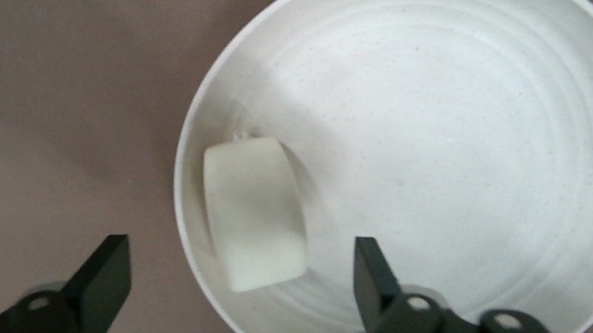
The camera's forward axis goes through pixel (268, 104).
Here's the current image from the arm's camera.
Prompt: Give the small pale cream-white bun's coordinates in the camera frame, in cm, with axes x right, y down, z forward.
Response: (-0.5, 3.8, 16.0)

